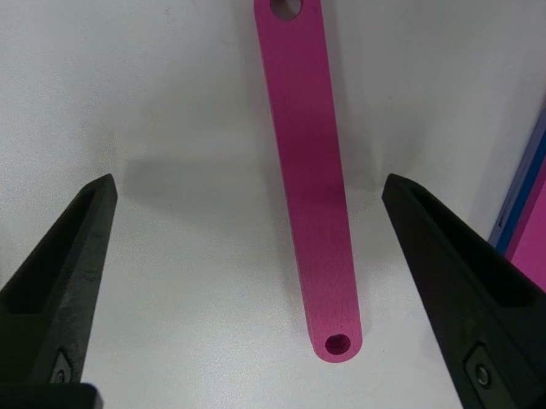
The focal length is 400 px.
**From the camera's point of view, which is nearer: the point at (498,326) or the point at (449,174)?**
The point at (498,326)

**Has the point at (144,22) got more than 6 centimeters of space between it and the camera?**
Yes

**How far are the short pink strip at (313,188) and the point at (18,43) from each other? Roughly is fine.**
10 centimeters

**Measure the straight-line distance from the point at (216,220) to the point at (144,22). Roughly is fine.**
6 centimeters

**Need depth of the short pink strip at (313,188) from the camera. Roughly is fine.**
12 centimeters

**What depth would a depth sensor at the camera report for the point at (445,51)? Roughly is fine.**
12 centimeters

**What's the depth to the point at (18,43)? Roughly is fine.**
11 centimeters

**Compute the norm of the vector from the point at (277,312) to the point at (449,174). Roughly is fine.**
7 centimeters

